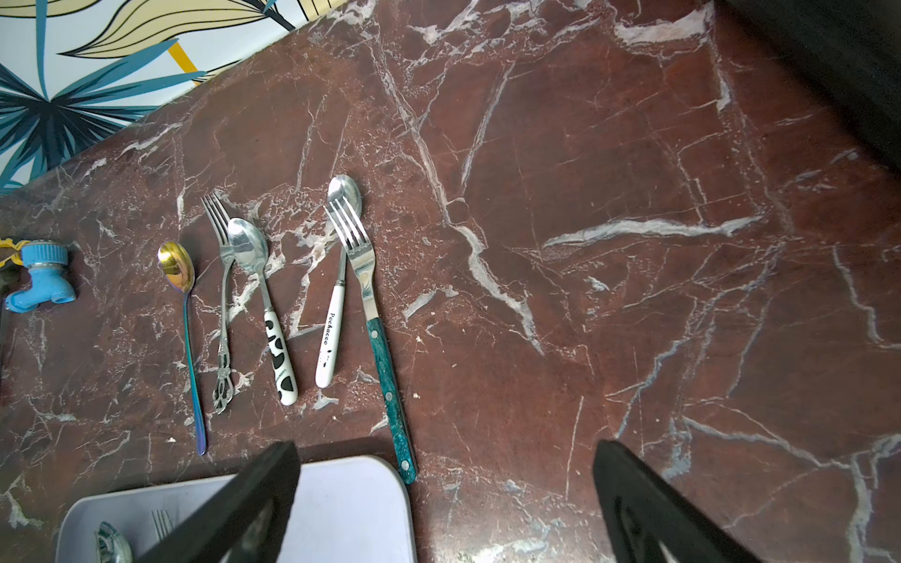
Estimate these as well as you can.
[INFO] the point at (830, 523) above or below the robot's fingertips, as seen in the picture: Below.
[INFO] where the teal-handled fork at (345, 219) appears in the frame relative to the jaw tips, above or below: Above.
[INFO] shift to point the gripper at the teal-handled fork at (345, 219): Left by 91 mm; up by 3 mm.
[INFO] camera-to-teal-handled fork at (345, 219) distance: 287 mm.
